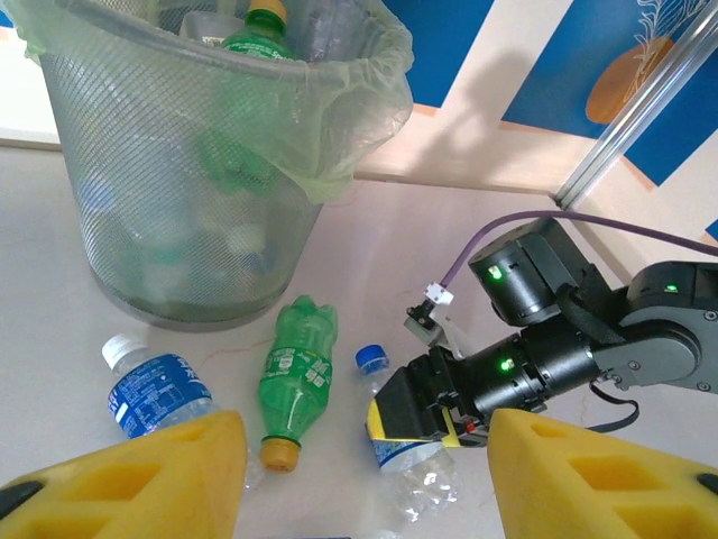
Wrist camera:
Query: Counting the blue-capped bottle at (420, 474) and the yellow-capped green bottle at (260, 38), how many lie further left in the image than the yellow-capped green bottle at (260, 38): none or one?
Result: none
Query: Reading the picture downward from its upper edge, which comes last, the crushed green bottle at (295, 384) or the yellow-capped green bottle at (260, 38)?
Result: the crushed green bottle
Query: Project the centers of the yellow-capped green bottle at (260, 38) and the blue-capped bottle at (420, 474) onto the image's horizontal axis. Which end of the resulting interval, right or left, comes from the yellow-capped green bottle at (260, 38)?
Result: left
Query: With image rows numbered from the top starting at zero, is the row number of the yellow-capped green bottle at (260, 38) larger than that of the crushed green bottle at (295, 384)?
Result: no
